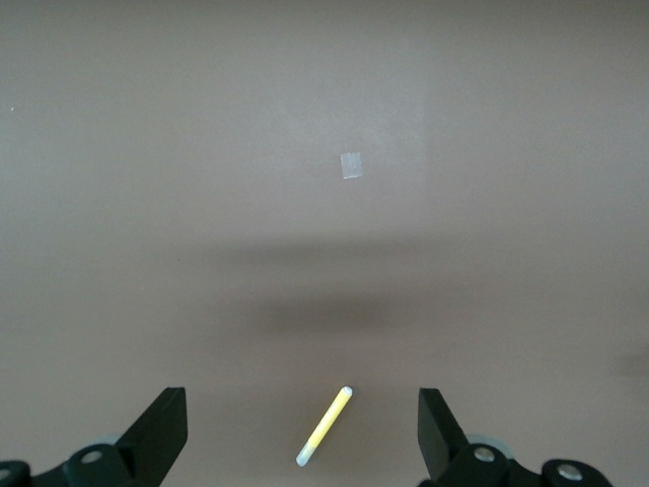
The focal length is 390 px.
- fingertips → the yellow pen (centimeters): 41
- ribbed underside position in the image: Not in the image.
